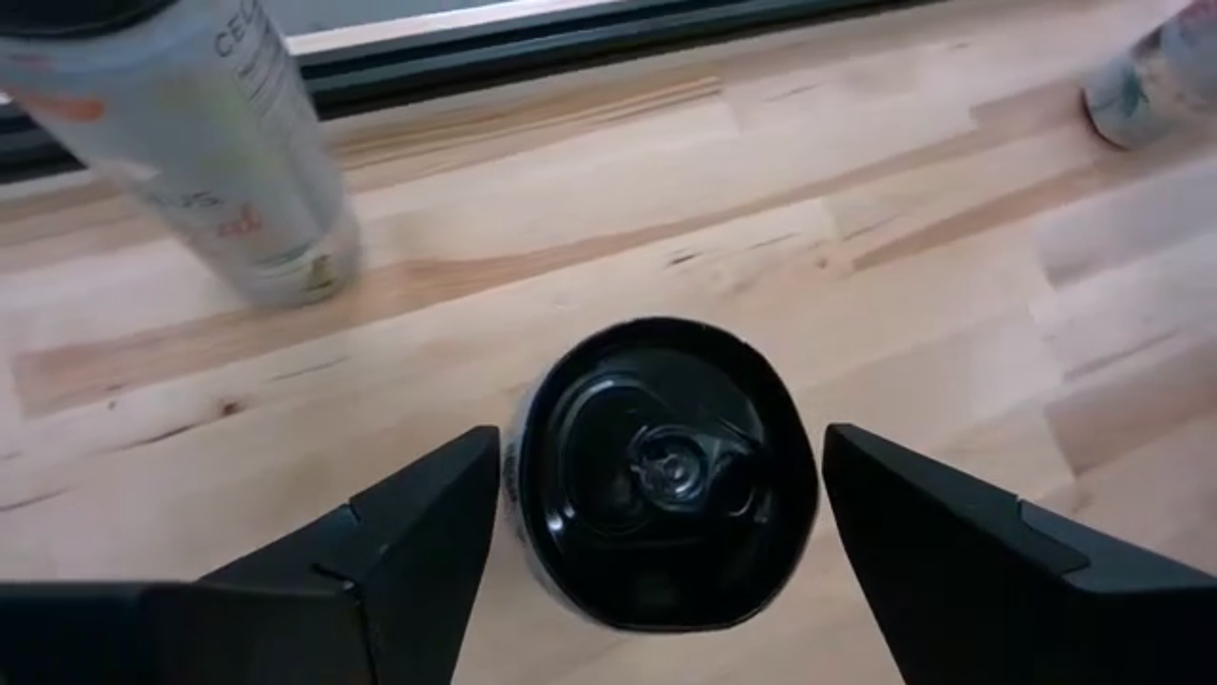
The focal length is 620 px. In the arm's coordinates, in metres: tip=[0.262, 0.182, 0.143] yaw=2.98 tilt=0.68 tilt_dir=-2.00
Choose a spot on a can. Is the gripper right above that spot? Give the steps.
Can: pixel (660, 484)
Where the gripper would land: (669, 455)
Error right in the picture ≈ -0.003 m
Error up in the picture ≈ -0.006 m
Picture right, in the arm's axes = (cos(yaw), sin(yaw)) = (cos(2.98), sin(2.98)) = (-0.987, 0.161)
Picture up, in the arm's axes = (-sin(yaw), cos(yaw)) = (-0.161, -0.987)
Move = error right × picture right + error up × picture up = -0.003 × (-0.987, 0.161) + (-0.006) × (-0.161, -0.987) = (0.004, 0.005) m
Goal = tip + move = (0.262, 0.182) + (0.004, 0.005) = (0.266, 0.187) m
Distance to move = √(0.004² + 0.005²) = 0.006 m
Lined up (within 0.02 m)? 0.006 < 0.02, so yes
